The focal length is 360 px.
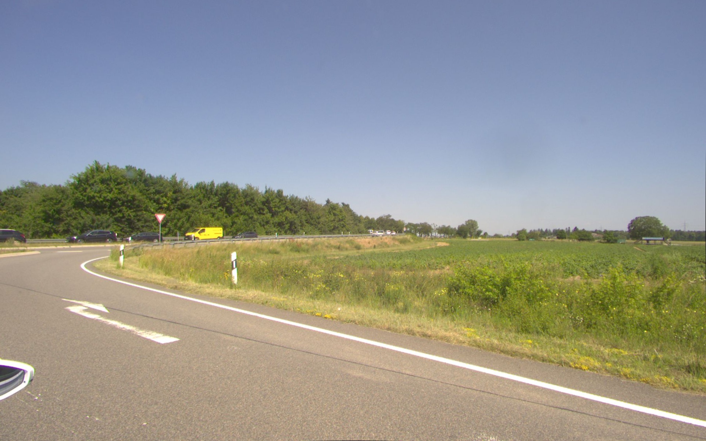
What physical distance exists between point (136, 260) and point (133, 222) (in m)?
31.9

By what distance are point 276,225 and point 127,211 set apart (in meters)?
27.8

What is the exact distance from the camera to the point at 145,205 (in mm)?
51031

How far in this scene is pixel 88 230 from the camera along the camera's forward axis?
149ft

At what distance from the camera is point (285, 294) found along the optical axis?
1103 centimetres

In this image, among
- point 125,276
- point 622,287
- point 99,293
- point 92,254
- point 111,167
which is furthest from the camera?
point 111,167

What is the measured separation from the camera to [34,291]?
8990 millimetres

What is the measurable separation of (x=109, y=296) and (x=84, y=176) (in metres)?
48.5

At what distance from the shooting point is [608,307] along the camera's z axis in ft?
23.0

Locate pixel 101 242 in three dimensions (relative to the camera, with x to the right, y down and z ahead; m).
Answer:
(-25.07, 1.50, 35.86)

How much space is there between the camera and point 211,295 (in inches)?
353

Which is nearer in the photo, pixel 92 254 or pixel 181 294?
pixel 181 294

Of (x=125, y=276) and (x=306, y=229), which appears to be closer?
(x=125, y=276)

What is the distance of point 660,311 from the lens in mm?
7083

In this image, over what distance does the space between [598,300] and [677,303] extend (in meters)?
1.30

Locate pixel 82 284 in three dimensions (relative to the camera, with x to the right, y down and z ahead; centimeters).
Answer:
(-792, 162, 1056)

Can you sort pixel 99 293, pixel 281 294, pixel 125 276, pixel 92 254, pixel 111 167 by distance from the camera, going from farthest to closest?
pixel 111 167
pixel 92 254
pixel 125 276
pixel 281 294
pixel 99 293

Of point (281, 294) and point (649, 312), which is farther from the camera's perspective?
point (281, 294)

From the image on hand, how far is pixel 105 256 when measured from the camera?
23542mm

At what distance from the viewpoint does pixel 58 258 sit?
20736mm

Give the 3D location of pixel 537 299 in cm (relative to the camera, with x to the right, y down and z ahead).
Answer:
(399, 150, 782)

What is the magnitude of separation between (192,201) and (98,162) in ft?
44.6

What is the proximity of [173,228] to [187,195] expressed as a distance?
27.8 ft
